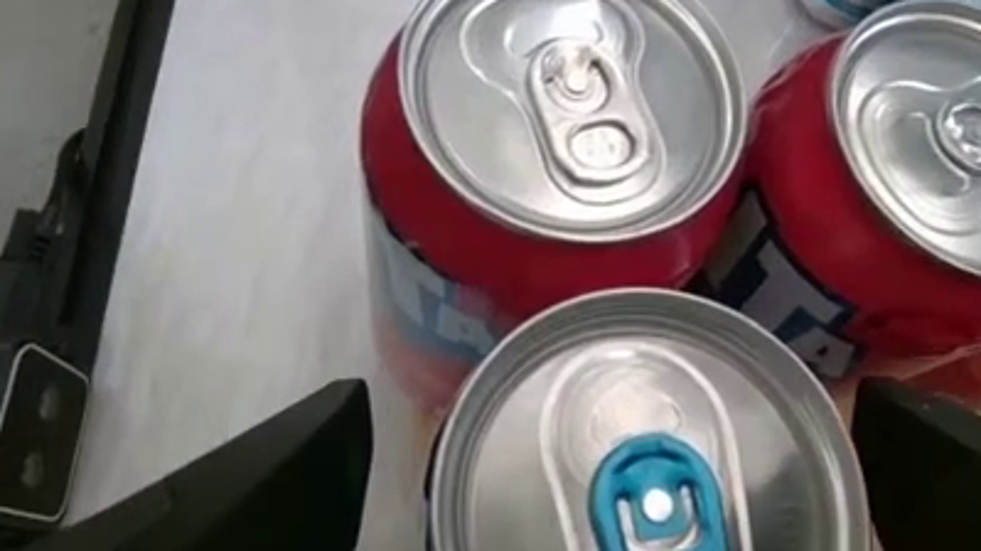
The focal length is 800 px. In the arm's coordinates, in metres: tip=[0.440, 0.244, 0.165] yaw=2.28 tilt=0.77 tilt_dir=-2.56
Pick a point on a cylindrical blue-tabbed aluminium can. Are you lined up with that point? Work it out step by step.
Cylindrical blue-tabbed aluminium can: at (645, 498)
Where the gripper would land if lowered vertically: (611, 430)
Offset right in the image ≈ 0.001 m
Offset up in the image ≈ -0.011 m
Image right, in the arm's axes = (cos(yaw), sin(yaw)) = (cos(2.28), sin(2.28)) = (-0.651, 0.759)
Image up, in the arm's axes = (-sin(yaw), cos(yaw)) = (-0.759, -0.651)
Move = offset right × image right + offset up × image up = 0.001 × (-0.651, 0.759) + (-0.011) × (-0.759, -0.651) = (0.008, 0.008) m
Target = tip + move = (0.440, 0.244) + (0.008, 0.008) = (0.448, 0.252) m
Length of the move = √(0.008² + 0.008²) = 0.011 m
Lined up (within 0.02 m)? 0.011 < 0.02, so yes
